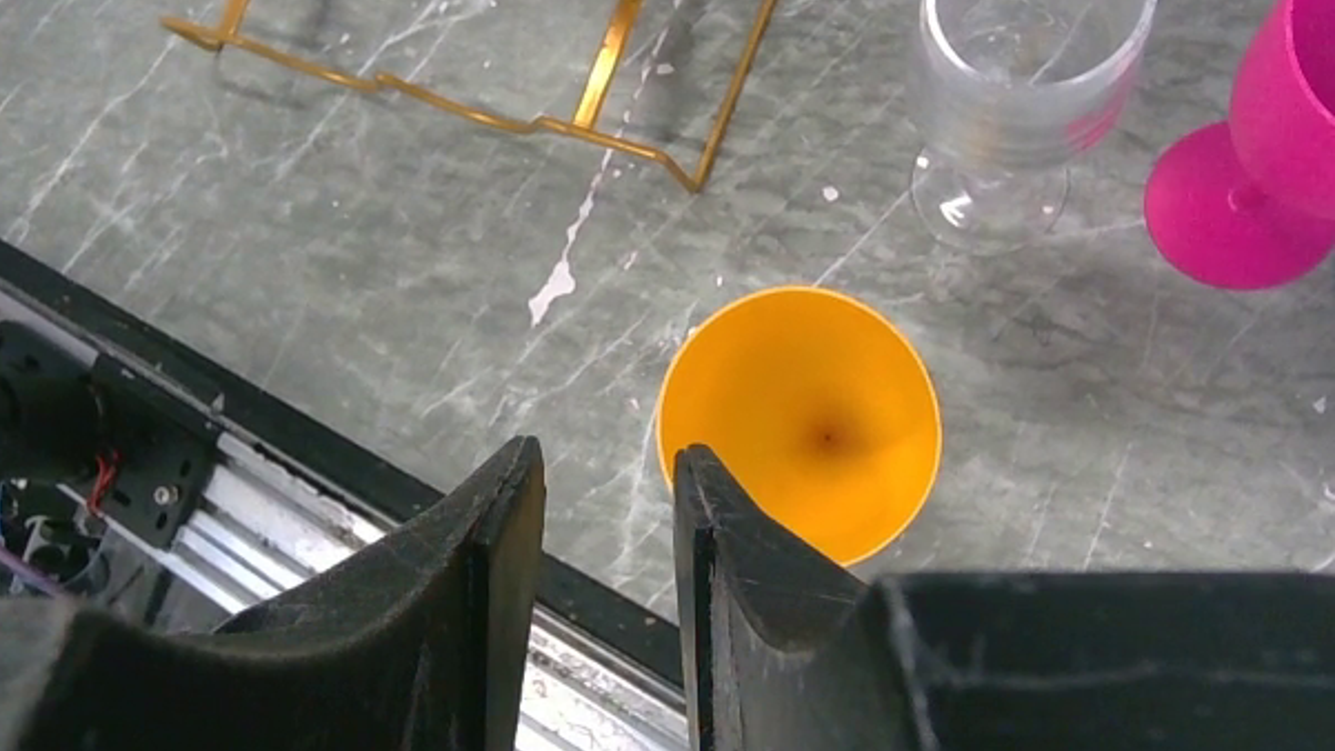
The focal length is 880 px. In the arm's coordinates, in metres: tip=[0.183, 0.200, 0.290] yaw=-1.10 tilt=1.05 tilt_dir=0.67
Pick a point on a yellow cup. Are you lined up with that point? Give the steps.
Yellow cup: at (809, 394)
Spot straight below the gripper: (803, 462)
Error right in the image ≈ 0.004 m
Error up in the image ≈ 0.026 m
Image right, in the arm's axes = (cos(yaw), sin(yaw)) = (cos(-1.10), sin(-1.10)) = (0.454, -0.891)
Image up, in the arm's axes = (-sin(yaw), cos(yaw)) = (0.891, 0.454)
Move = error right × image right + error up × image up = 0.004 × (0.454, -0.891) + 0.026 × (0.891, 0.454) = (0.025, 0.008) m
Goal = tip + move = (0.183, 0.200) + (0.025, 0.008) = (0.208, 0.208) m
Length of the move = √(0.025² + 0.008²) = 0.026 m
Lined up (within 0.02 m)? 0.026 ≥ 0.02, so no
